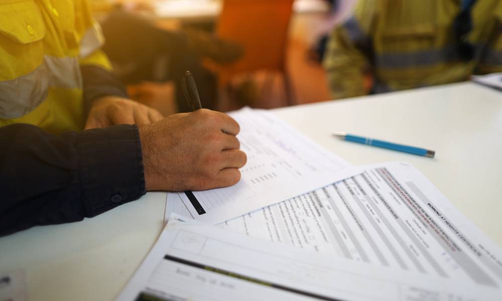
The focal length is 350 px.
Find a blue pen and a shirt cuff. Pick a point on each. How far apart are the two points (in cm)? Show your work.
Blue pen: pixel (386, 144), depth ≈ 50.1 cm
Shirt cuff: pixel (110, 167), depth ≈ 38.4 cm
Offset across the image ≈ 35.1 cm
Depth offset = 50.1 - 38.4 = 11.7 cm
Straight-line distance = √(offset across the image² + depth offset²) = √(35.1² + 11.7²) = 37.0 cm
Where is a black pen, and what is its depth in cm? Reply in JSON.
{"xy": [191, 91], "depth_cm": 42.6}
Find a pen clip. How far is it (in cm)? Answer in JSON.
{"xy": [186, 93], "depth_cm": 42.8}
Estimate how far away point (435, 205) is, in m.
0.390
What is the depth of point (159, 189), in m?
0.412
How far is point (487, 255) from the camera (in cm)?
33.3
